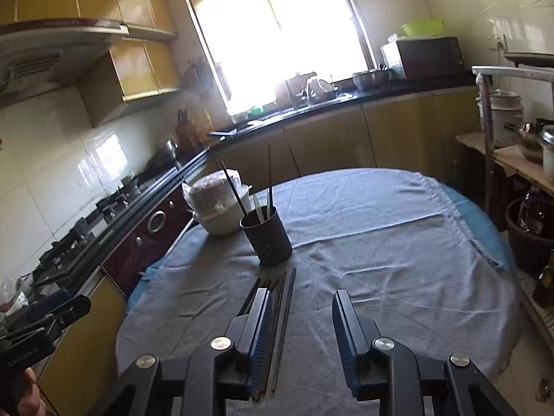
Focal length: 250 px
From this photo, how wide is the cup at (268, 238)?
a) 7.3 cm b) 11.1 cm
a
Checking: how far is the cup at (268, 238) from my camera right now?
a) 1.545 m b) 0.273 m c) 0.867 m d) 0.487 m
d
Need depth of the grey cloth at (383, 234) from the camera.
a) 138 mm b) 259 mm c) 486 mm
c
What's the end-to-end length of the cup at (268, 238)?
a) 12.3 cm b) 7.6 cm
a
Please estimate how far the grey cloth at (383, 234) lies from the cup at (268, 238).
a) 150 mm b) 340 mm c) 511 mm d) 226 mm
d
